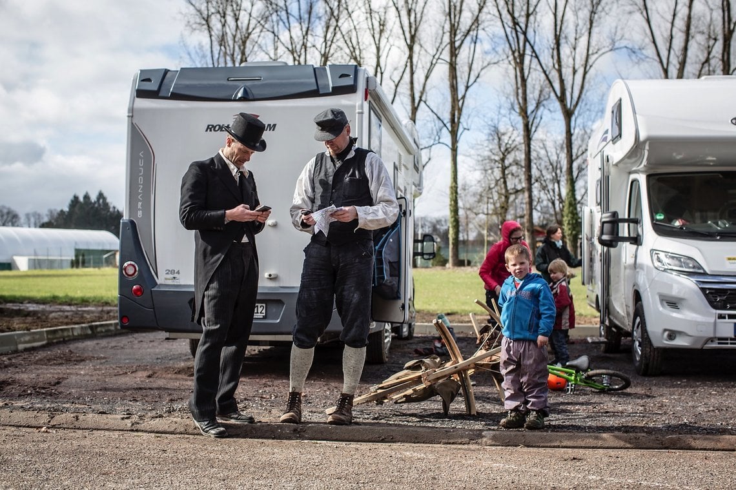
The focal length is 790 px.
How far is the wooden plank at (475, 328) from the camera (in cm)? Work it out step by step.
Endpoints: (470, 312), (479, 339)
Actual size ≈ 24.8 cm
Size in the image = √((479 - 470)² + (339 - 312)²) = 28 px
Distance = focal length × actual size / size in the image = 790 × 24.8 / 28 = 699.7 cm
